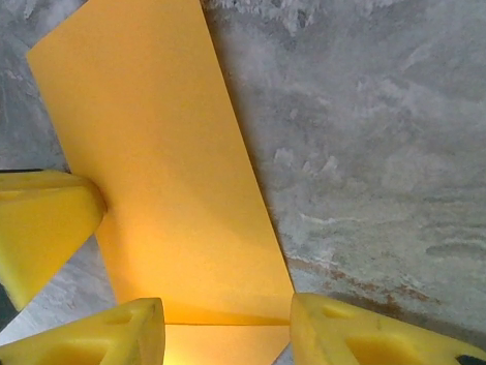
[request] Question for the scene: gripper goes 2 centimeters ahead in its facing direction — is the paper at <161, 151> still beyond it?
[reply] Yes.
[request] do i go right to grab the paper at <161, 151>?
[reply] No.
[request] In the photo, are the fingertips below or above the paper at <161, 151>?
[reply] Below.
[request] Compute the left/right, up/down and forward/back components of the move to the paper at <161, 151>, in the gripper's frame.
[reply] 1.9 centimeters left, 2.3 centimeters up, 4.0 centimeters forward.
